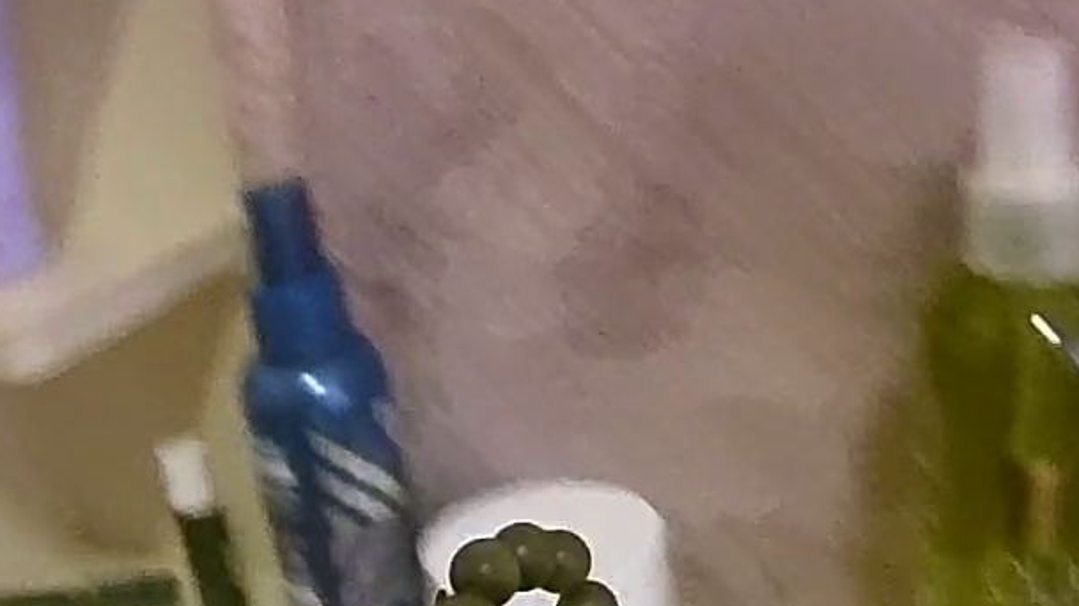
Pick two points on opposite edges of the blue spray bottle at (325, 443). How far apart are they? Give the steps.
Real size ≈ 3.9 cm
Opposite edges: (256, 460), (394, 428)
Size in pixels = √((394 − 256)² + (460 − 428)²) = 142 px
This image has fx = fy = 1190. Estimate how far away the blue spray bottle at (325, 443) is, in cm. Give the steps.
Depth = focal length × real size ÷ size in pixels = 1190 × 3.9 ÷ 142 = 32.7 cm
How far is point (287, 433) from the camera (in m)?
0.316
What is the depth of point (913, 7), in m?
0.236
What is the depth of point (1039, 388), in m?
0.232
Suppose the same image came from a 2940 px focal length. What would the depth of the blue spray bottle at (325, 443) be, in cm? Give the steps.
Depth = focal length × real size ÷ size in pixels = 2940 × 3.9 ÷ 142 = 80.7 cm
